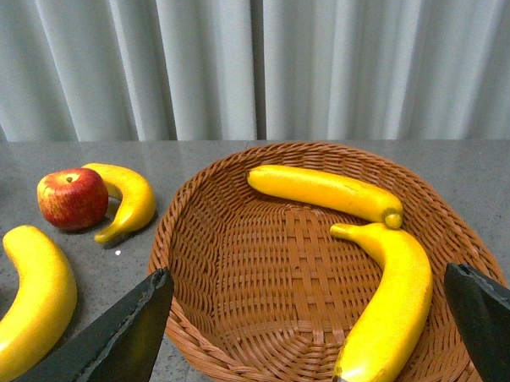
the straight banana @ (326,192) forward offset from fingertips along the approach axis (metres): 0.26
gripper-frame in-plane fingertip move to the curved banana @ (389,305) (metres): right by 0.07, then down by 0.11
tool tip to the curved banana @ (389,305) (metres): 0.16
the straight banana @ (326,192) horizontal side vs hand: right
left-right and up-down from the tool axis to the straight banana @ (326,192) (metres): right by 0.05, then down by 0.11
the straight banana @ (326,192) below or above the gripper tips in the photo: above
